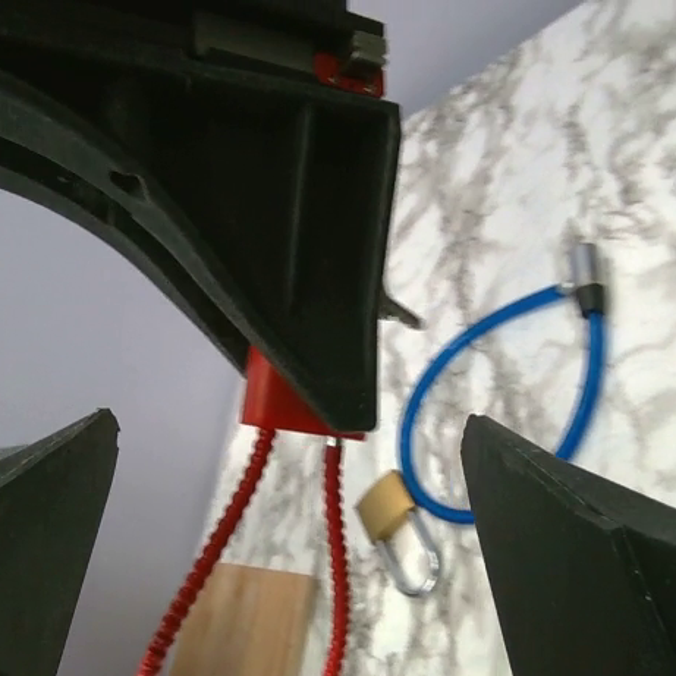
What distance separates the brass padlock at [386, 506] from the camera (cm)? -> approximately 51.8 cm
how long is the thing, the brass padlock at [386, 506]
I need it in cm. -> approximately 10.7 cm
